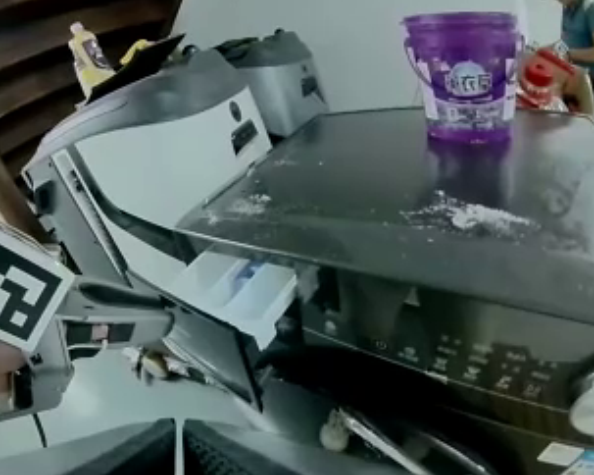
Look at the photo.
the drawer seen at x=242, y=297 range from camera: 34.2 centimetres
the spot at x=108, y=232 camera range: 68.6 centimetres
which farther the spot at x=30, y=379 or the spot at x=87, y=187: The spot at x=87, y=187
